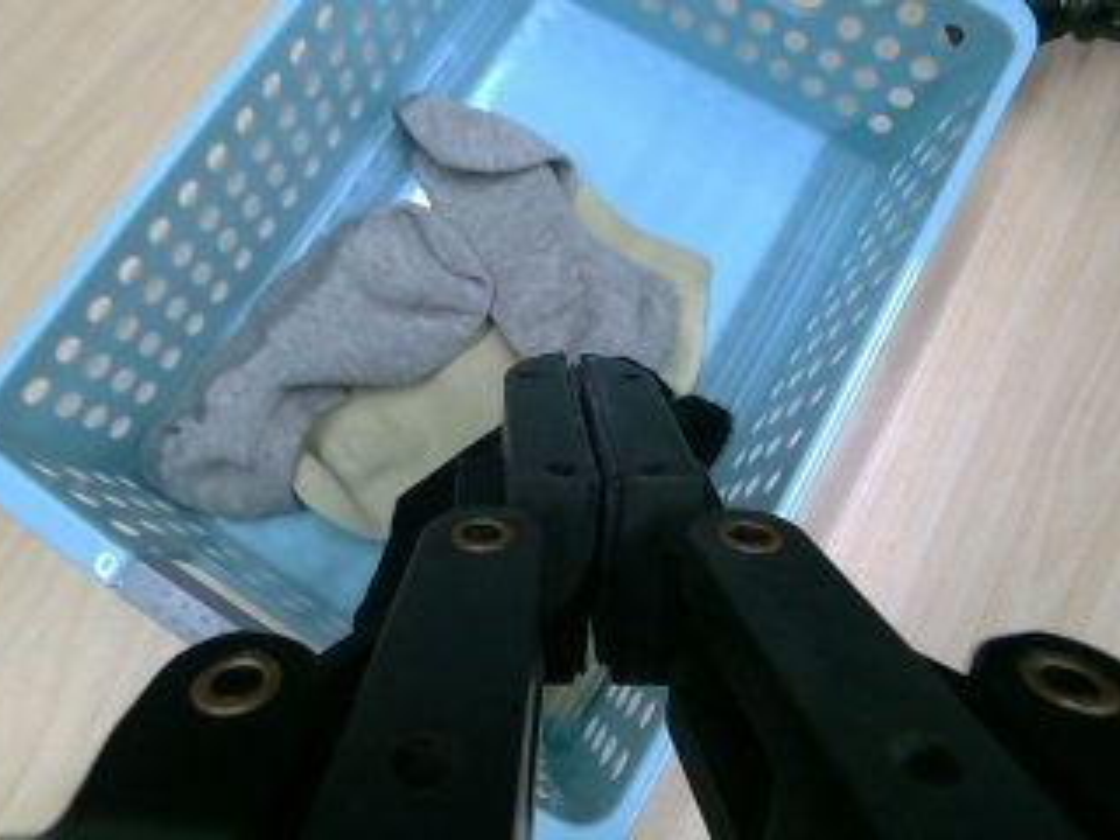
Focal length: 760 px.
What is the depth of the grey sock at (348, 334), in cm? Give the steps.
True size: about 14.4 cm
Edge pixels: (173, 499), (457, 233)
Apparent size = sqrt((457 - 173)^2 + (499 - 233)^2) = 389 px
Distance from the camera = focal length * true size / apparent size = 760 * 14.4 / 389 = 28.1 cm
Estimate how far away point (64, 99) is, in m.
0.32
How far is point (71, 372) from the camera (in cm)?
23.4
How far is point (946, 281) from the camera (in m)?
0.31
